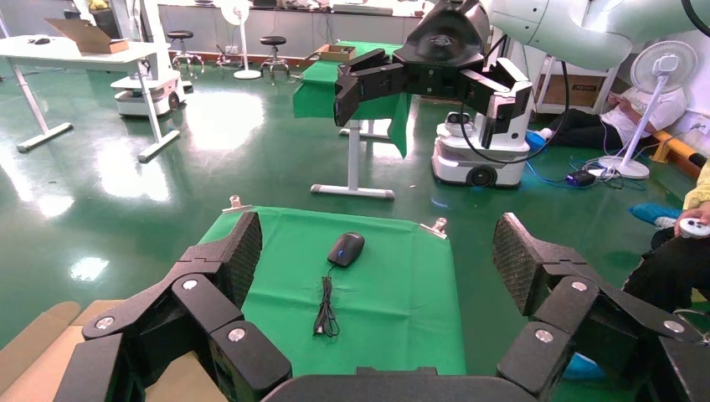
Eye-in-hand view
From the image, the width of the black mouse seen at column 348, row 244 is estimated at 6 cm.
In camera coordinates, the black mouse seen at column 348, row 244 has a depth of 82 cm.
